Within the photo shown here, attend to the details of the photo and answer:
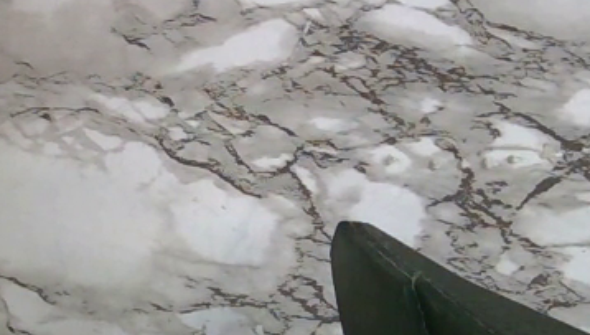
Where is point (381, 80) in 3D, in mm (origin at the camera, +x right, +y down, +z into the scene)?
(26, -27, 230)

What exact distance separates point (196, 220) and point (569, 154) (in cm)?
10.6

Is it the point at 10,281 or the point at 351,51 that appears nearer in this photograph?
the point at 10,281

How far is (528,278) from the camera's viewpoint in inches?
7.85

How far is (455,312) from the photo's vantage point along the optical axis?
0.328ft

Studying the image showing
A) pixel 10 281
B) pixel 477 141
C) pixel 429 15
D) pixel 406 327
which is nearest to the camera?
pixel 406 327

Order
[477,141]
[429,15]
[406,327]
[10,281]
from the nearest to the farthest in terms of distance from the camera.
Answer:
[406,327] → [10,281] → [477,141] → [429,15]

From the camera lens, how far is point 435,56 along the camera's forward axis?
0.769 ft

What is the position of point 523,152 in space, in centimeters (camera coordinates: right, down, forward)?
(6.3, -0.4, 21.7)

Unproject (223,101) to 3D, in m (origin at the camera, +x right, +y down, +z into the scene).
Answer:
(-0.023, -0.021, 0.227)

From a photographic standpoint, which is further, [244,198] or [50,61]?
[50,61]

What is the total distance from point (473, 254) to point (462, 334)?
0.362ft

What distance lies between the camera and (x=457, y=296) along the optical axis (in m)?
0.107

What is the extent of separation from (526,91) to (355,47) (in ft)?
0.171

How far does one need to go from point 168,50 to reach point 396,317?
5.75 inches

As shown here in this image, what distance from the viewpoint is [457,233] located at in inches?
8.08

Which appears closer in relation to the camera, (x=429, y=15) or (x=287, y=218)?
(x=287, y=218)

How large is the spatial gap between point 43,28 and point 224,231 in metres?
0.104

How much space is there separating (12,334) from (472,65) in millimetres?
159

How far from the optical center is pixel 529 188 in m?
0.212

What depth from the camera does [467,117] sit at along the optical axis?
0.733 feet

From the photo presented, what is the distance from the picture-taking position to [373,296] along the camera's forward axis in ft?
0.426

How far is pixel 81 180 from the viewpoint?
0.213 m
